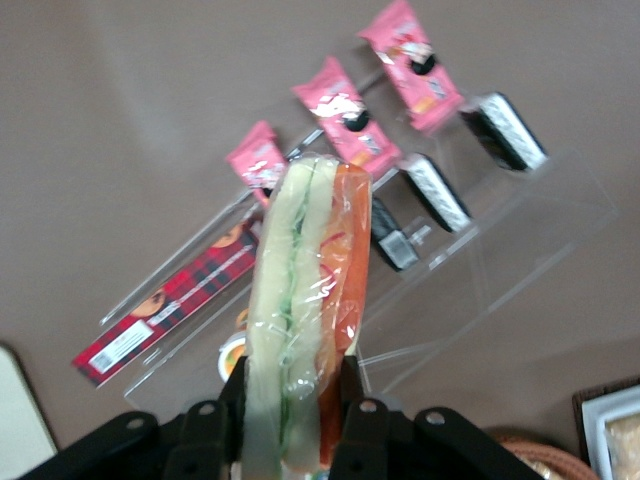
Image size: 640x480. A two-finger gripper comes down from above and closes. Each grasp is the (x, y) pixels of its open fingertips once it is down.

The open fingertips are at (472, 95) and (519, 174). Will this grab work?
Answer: Yes

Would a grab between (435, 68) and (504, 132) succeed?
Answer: No

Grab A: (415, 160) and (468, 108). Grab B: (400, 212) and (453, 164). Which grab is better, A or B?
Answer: B

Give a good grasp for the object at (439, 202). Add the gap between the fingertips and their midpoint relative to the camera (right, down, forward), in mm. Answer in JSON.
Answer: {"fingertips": [[407, 207], [450, 175]], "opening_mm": 51, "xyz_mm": [101, -47, 372]}

